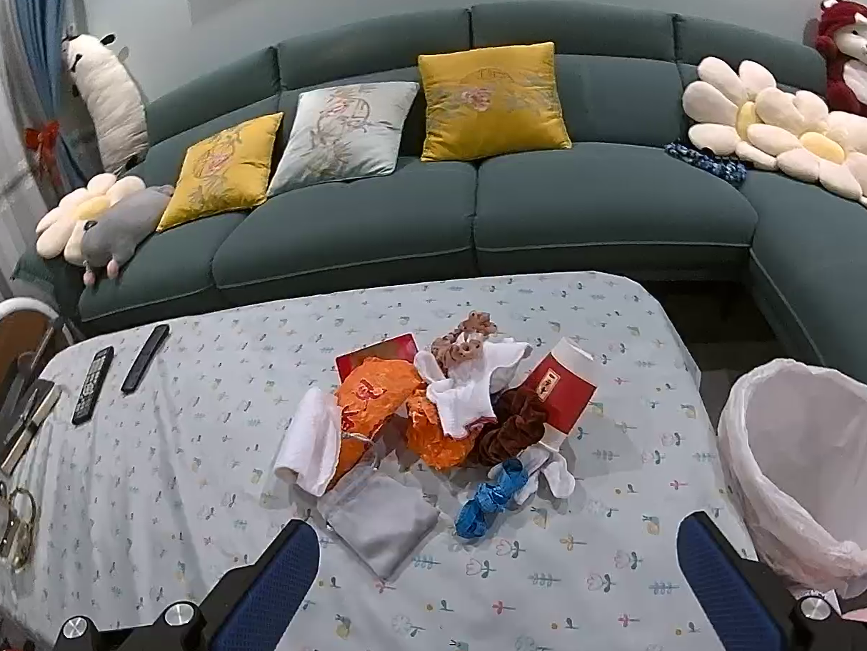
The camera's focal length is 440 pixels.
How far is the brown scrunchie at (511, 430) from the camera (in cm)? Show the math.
True span ≈ 7.0 cm
Edges: (497, 465), (532, 389)
Span in the image = √((532 − 497)² + (465 − 389)²) = 84 px
Distance from the camera = focal length × true span / span in the image = 440 × 7.0 / 84 = 36.7 cm
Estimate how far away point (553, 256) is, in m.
0.957
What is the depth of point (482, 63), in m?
1.054
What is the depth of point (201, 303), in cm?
100.5
